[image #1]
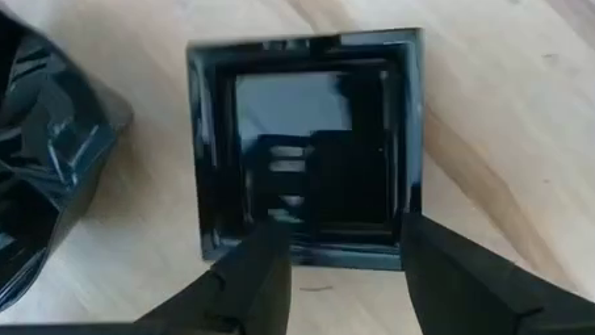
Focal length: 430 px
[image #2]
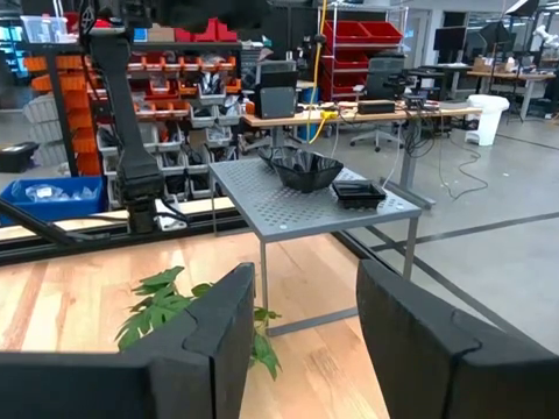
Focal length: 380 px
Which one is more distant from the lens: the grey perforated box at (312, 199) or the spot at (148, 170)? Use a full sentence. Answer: From the camera's viewpoint, the farther of the grey perforated box at (312, 199) and the spot at (148, 170) is the spot at (148, 170).
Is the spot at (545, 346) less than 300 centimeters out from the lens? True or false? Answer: True
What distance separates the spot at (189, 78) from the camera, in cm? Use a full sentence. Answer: The spot at (189, 78) appears at a camera distance of 216.0 centimeters.
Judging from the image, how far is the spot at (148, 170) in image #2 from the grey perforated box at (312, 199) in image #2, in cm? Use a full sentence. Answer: The actual distance between the spot at (148, 170) in image #2 and the grey perforated box at (312, 199) in image #2 is close to 33.2 centimeters.
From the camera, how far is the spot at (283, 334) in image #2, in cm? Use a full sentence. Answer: The depth of the spot at (283, 334) in image #2 is 50.9 centimeters.
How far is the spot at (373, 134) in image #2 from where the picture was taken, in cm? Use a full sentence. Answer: From the look of it, the spot at (373, 134) in image #2 is 466.4 centimeters from the camera.
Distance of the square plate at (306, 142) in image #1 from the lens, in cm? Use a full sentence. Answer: The distance from the camera to the square plate at (306, 142) in image #1 is 11.5 centimeters.
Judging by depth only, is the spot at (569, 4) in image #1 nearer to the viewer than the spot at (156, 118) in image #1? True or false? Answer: True
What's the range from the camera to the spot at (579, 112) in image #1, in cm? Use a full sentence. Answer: Relative to the camera, the spot at (579, 112) in image #1 sits at a depth of 10.3 centimeters.
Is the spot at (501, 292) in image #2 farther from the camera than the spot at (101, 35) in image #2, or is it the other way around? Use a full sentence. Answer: For the spot at (501, 292) in image #2 versus the spot at (101, 35) in image #2, the deeper object is the spot at (501, 292) in image #2.
